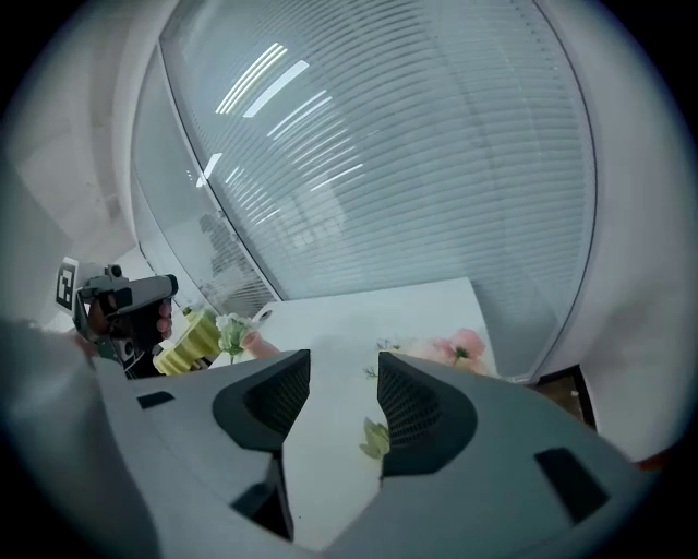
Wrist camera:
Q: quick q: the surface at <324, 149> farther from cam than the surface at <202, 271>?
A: No
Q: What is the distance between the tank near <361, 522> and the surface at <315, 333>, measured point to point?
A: Tank not visible
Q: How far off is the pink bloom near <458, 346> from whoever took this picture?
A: 0.177 m
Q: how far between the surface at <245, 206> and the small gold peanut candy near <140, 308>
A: Can't see any small gold peanut candy
